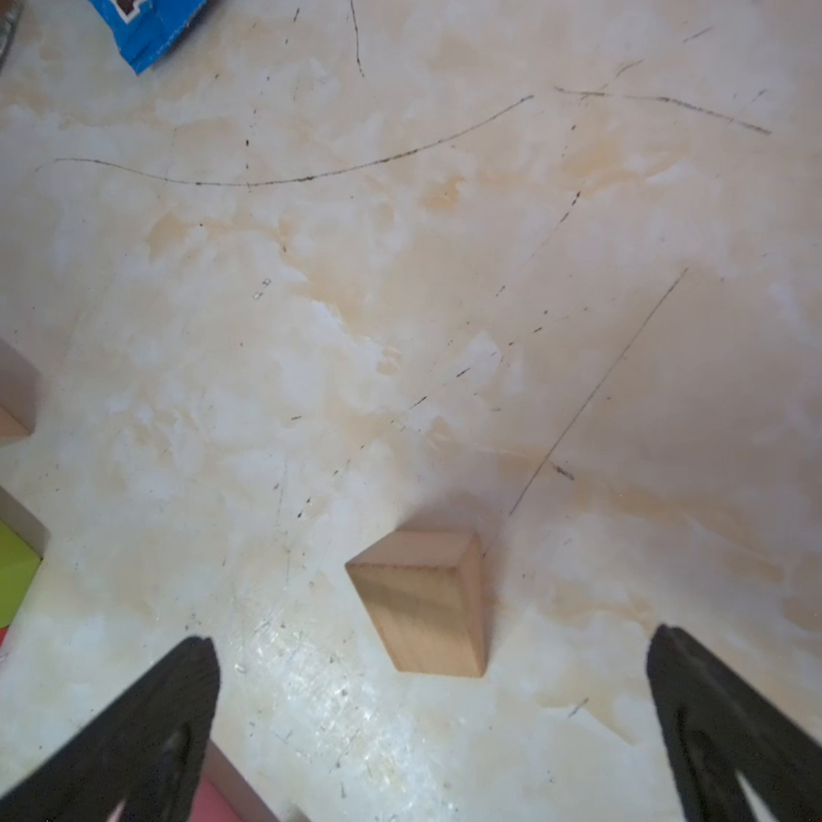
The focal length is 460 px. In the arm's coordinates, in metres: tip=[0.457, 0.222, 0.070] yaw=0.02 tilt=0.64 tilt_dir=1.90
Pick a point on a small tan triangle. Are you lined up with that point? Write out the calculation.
Small tan triangle: at (422, 606)
Spot straight below the gripper: (457, 613)
Error right in the image ≈ -0.010 m
Error up in the image ≈ 0.001 m
Image right, in the arm's axes = (cos(yaw), sin(yaw)) = (cos(0.02), sin(0.02)) = (1.000, 0.020)
Image up, in the arm's axes = (-sin(yaw), cos(yaw)) = (-0.020, 1.000)
Move = error right × image right + error up × image up = -0.010 × (1.000, 0.020) + 0.001 × (-0.020, 1.000) = (-0.010, 0.001) m
Target = tip + move = (0.457, 0.222) + (-0.010, 0.001) = (0.447, 0.223) m
Distance to move = √((-0.010)² + 0.001²) = 0.010 m
Lined up (within 0.02 m)? 0.010 < 0.02, so yes
